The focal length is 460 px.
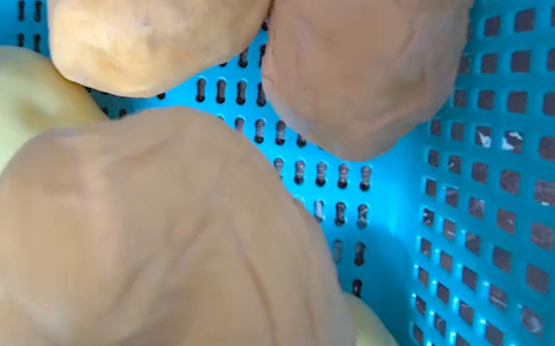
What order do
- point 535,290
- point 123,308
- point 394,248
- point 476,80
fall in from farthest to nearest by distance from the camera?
point 394,248 → point 476,80 → point 535,290 → point 123,308

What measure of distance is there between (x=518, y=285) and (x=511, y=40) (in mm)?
64

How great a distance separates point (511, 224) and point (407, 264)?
0.058 meters

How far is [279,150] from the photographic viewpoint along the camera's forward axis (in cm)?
20.3

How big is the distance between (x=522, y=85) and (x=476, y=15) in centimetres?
3.2

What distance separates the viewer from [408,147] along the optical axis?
20.0 centimetres

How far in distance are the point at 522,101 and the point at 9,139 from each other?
0.167 metres

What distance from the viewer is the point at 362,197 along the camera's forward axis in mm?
206

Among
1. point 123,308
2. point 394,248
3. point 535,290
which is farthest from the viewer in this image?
point 394,248

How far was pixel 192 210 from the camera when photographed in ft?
0.233

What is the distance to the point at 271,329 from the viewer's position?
2.84 inches

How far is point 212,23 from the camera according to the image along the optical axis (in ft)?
0.485

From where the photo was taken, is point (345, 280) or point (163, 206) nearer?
point (163, 206)

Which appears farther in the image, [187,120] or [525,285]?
[525,285]

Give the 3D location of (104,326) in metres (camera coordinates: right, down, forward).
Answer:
(-0.025, 0.021, 0.066)

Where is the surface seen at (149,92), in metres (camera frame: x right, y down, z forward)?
(-0.049, -0.028, 0.167)

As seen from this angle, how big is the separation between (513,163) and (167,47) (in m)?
0.108

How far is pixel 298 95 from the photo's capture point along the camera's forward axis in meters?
0.154

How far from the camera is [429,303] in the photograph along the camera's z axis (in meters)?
0.190

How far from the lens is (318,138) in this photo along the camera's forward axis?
0.163 m

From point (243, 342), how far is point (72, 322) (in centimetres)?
2.5

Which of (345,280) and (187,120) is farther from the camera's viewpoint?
(345,280)

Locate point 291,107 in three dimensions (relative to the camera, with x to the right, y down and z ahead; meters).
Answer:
(0.003, -0.021, 0.159)
